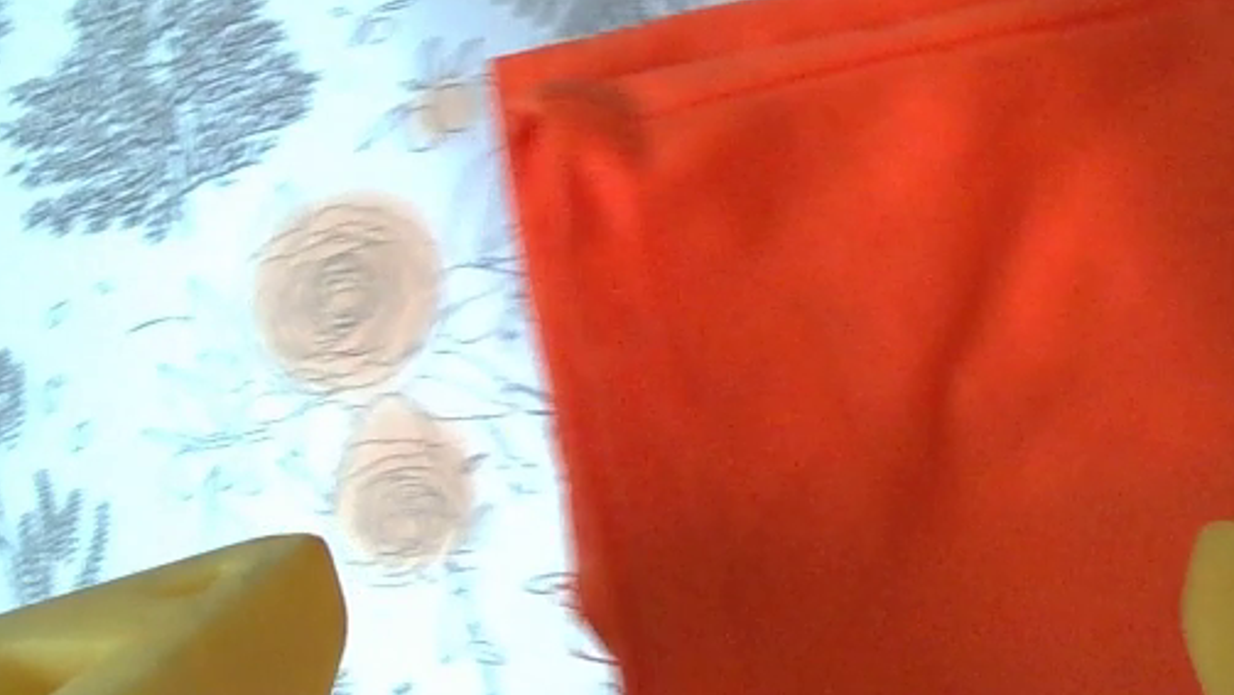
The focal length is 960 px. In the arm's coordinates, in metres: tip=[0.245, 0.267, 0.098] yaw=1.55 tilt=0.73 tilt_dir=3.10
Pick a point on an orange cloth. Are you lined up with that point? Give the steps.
Orange cloth: at (972, 278)
Spot straight below the gripper: (753, 547)
Offset right in the image ≈ 0.040 m
Offset up in the image ≈ 0.044 m
Image right, in the arm's axes = (cos(yaw), sin(yaw)) = (cos(1.55), sin(1.55)) = (0.021, 1.000)
Image up, in the arm's axes = (-sin(yaw), cos(yaw)) = (-1.000, 0.021)
Move = offset right × image right + offset up × image up = 0.040 × (0.021, 1.000) + 0.044 × (-1.000, 0.021) = (-0.043, 0.041) m
Goal = tip + move = (0.245, 0.267) + (-0.043, 0.041) = (0.202, 0.308) m
Length of the move = √((-0.043)² + 0.041²) = 0.059 m
Lined up (within 0.02 m)? 0.059 ≥ 0.02, so no
